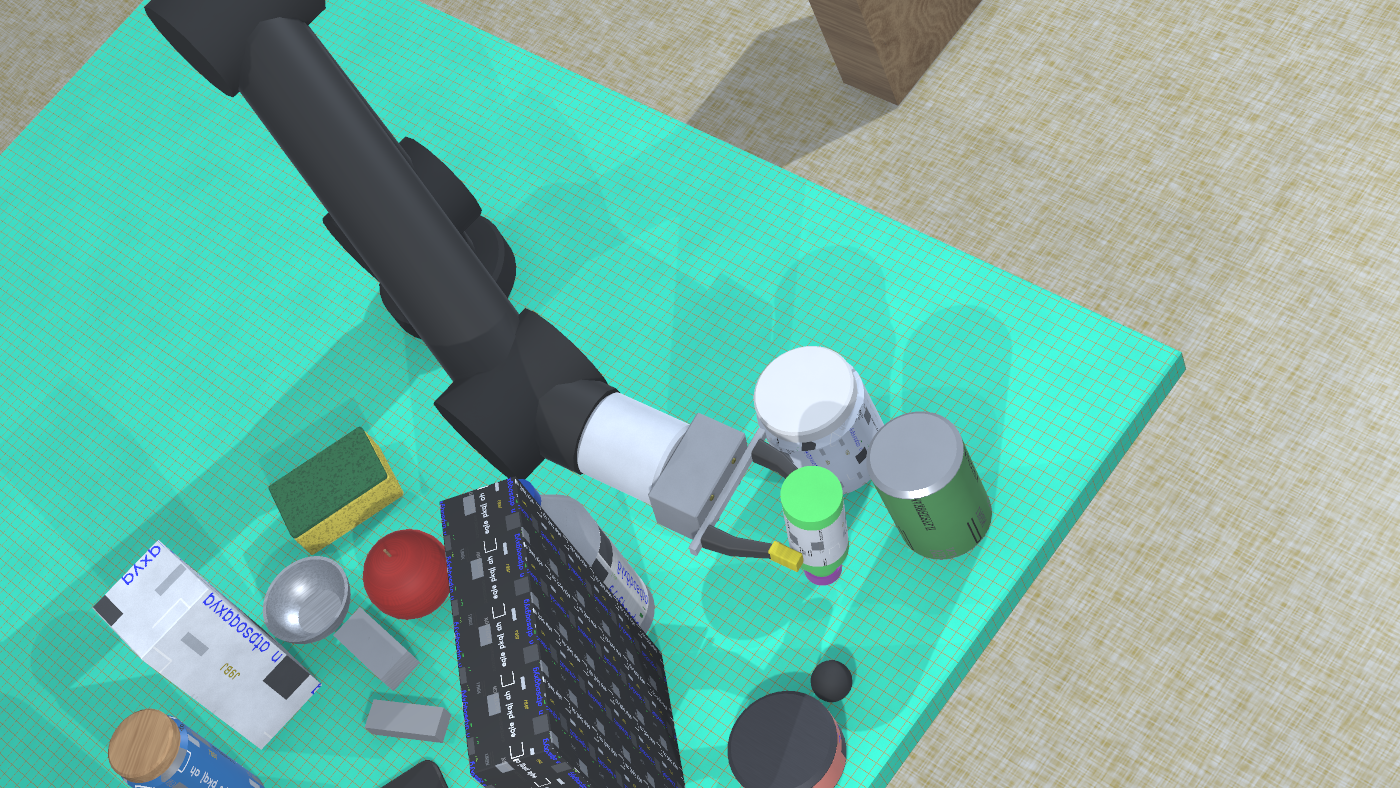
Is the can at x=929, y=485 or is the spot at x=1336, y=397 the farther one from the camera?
the spot at x=1336, y=397
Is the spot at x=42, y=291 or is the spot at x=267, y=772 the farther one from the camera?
the spot at x=42, y=291
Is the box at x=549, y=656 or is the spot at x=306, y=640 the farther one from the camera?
the spot at x=306, y=640
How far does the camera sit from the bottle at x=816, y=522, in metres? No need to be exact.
about 1.5 metres
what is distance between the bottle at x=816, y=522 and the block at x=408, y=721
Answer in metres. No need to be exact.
about 0.4 metres
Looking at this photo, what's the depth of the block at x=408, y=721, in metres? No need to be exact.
about 1.7 metres
